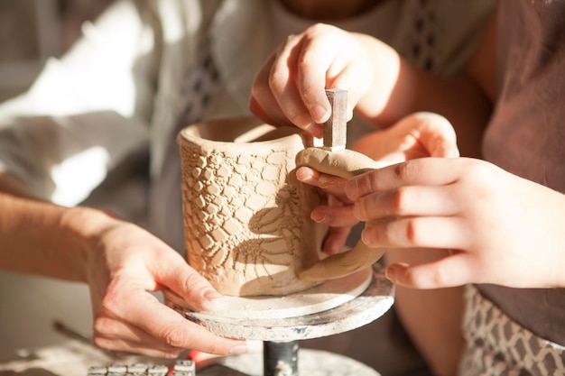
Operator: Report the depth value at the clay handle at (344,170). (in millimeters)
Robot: 606 mm.
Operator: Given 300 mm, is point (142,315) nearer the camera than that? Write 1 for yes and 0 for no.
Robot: 0
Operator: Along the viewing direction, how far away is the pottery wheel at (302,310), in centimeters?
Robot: 63.9 cm.
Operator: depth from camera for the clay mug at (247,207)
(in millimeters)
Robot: 643 mm.
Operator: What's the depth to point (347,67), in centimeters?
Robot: 70.0 cm.
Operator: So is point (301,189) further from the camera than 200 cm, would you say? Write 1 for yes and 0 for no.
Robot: 0
